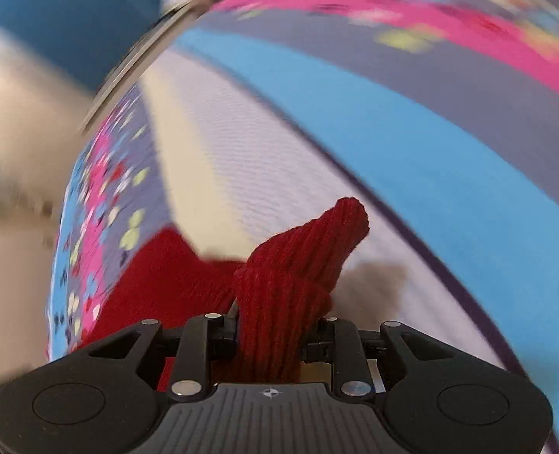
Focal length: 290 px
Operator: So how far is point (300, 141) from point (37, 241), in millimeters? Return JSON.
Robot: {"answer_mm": 2098}
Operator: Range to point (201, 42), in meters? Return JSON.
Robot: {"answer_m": 0.781}
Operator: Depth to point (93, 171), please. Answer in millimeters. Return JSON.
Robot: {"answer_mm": 824}
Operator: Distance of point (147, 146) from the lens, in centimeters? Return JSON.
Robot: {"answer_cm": 59.0}
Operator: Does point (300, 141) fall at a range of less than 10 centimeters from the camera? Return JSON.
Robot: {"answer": false}
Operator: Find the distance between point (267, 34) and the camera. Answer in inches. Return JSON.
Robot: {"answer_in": 20.6}
